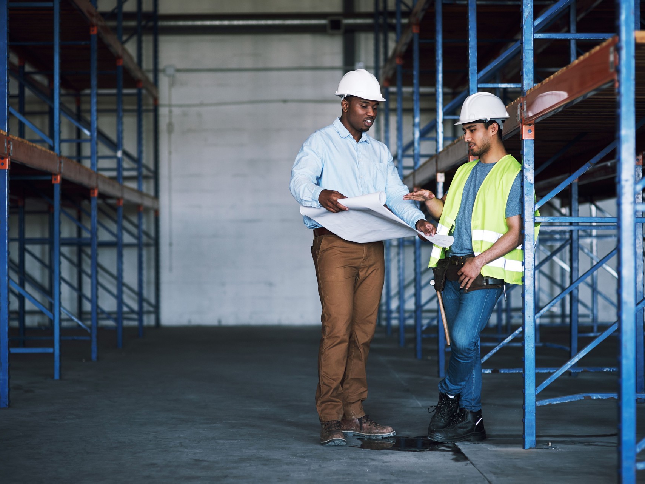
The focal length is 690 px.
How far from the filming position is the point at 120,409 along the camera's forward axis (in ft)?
18.0

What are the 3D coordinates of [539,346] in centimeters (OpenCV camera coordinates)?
(312, 151, 991)

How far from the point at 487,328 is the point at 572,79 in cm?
1018

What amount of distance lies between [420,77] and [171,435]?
29.3 feet

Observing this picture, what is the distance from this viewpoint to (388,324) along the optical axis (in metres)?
12.0

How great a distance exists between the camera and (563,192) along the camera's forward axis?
381 inches

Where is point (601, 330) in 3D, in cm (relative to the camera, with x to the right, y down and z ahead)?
(492, 157, 1214)

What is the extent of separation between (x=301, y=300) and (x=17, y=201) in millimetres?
5677

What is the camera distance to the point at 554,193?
4.23 meters

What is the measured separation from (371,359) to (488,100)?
198 inches

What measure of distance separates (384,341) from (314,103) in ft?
18.0

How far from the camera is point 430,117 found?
14.1 m

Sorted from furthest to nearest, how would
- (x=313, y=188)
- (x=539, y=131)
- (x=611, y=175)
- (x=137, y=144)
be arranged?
(x=137, y=144)
(x=611, y=175)
(x=539, y=131)
(x=313, y=188)

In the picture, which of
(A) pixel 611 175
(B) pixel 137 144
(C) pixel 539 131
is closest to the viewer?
(C) pixel 539 131

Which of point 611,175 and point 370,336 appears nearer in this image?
point 370,336

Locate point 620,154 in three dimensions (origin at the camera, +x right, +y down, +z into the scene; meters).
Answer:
(1.24, -0.36, 2.87)

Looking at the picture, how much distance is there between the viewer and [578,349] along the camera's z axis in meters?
8.33

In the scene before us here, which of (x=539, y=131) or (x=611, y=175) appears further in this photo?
(x=611, y=175)

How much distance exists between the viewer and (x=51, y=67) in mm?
10535

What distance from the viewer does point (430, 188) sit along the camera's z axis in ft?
30.5

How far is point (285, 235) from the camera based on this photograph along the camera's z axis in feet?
45.9

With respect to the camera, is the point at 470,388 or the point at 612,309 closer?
the point at 470,388

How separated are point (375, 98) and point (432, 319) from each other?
4879mm
